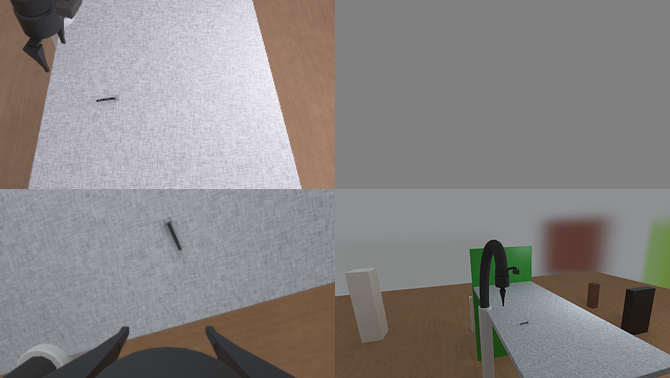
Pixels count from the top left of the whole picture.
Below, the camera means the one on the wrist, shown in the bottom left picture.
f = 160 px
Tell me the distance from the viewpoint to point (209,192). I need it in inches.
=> 10.8 in
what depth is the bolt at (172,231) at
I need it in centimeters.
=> 27.2 cm
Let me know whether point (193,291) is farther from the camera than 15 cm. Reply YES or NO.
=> YES
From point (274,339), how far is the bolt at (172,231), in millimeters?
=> 1318 mm
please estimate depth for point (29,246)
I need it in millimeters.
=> 287 mm
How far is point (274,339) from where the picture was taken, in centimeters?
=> 121.0 cm
